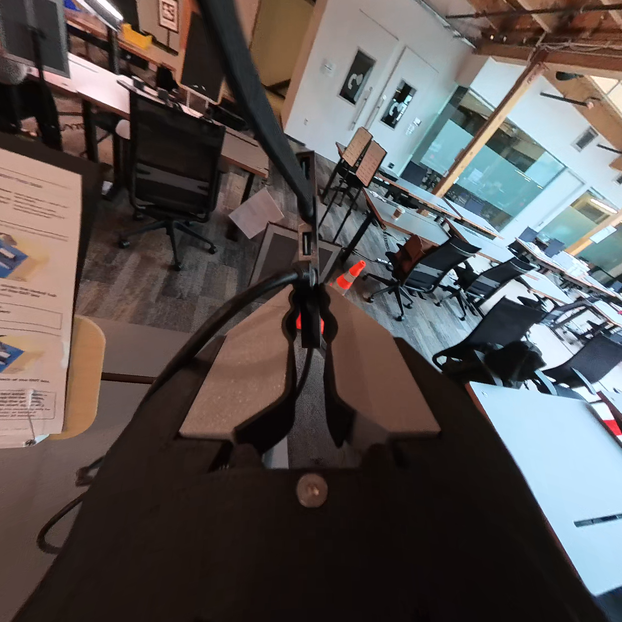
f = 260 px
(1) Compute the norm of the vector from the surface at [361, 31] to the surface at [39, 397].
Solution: ~7.16 m
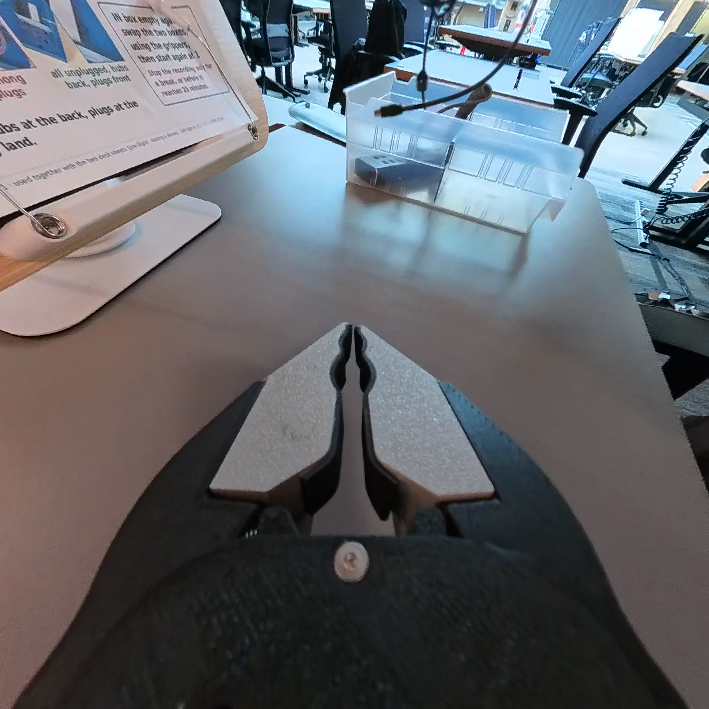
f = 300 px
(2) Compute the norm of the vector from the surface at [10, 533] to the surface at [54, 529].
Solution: ~0.02 m
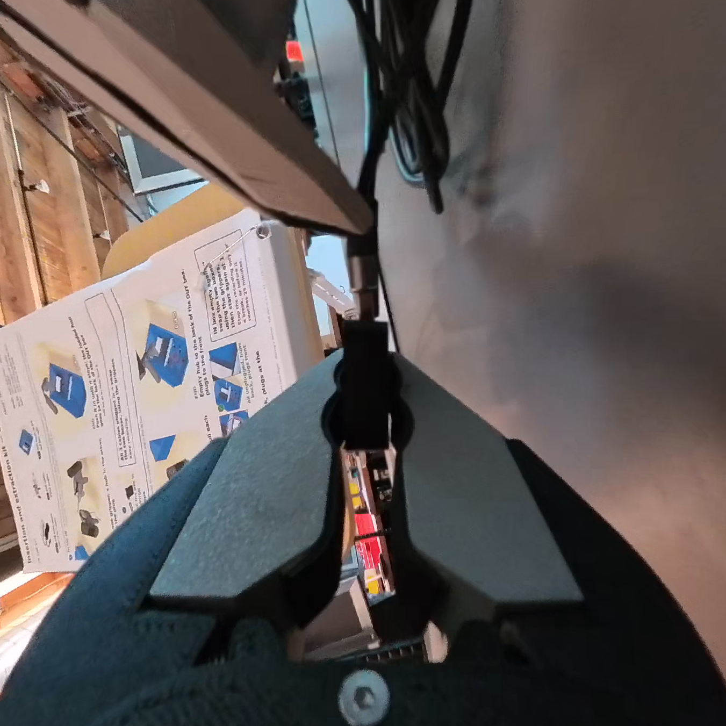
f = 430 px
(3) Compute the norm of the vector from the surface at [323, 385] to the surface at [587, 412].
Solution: ~0.07 m
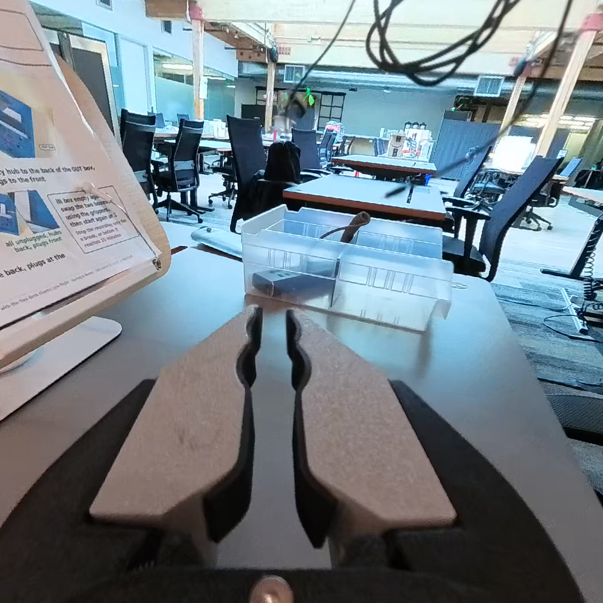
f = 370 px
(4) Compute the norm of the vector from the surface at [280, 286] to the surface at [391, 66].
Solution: ~0.99 m
